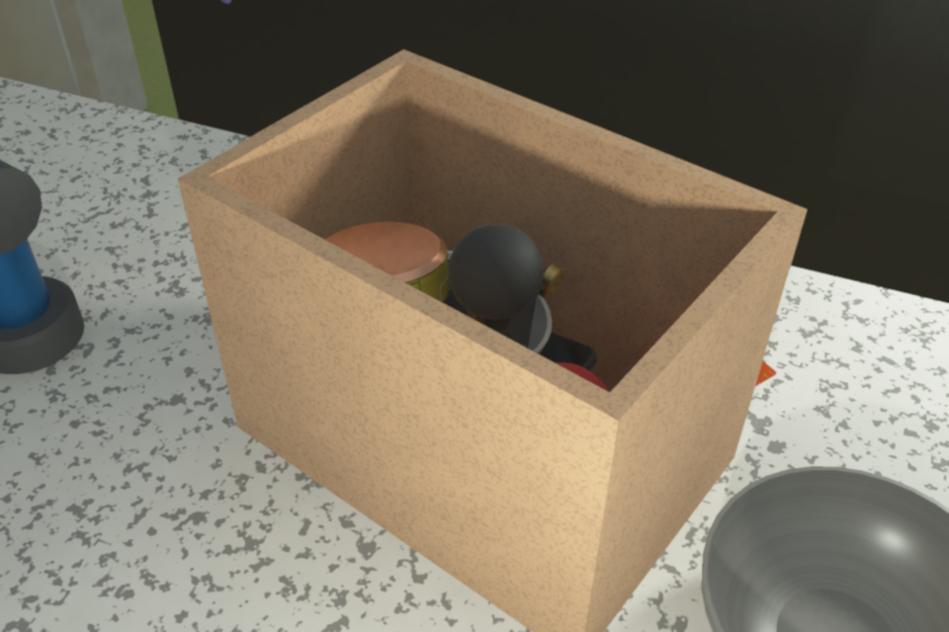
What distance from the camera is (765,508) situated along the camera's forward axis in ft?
2.046

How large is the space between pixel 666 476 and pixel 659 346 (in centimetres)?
11.7

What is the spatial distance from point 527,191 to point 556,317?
0.104 metres

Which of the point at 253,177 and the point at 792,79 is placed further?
the point at 792,79

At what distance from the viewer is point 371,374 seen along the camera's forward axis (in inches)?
21.77

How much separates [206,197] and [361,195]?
15.7 cm

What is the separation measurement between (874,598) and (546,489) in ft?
0.837

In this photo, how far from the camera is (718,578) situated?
0.594m

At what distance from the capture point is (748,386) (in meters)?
0.634

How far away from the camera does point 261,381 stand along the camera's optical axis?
2.134ft

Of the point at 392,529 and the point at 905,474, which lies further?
the point at 905,474

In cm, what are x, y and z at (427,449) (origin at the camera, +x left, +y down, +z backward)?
(2.7, 7.6, -55.9)

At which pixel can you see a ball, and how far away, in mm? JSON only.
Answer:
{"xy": [495, 272], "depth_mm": 557}

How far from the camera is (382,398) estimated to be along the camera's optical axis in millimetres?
560

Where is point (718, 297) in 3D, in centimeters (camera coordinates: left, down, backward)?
(-12.3, -0.9, -49.7)

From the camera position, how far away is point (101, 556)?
0.638 meters

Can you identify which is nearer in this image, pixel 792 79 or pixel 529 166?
pixel 529 166

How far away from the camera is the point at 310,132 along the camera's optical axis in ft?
2.060
